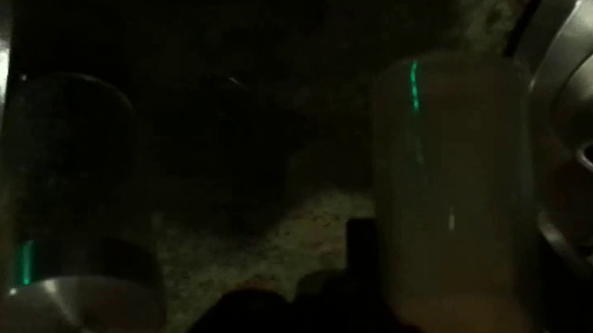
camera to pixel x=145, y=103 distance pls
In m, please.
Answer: 0.221 metres.
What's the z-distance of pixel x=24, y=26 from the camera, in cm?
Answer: 19.3 centimetres.
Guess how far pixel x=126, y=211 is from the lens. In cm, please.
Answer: 16.7 centimetres.
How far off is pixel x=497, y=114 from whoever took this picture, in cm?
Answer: 14.2 centimetres.
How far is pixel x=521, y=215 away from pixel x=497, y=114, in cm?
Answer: 2.5 centimetres.
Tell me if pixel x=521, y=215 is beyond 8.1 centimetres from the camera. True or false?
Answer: True.
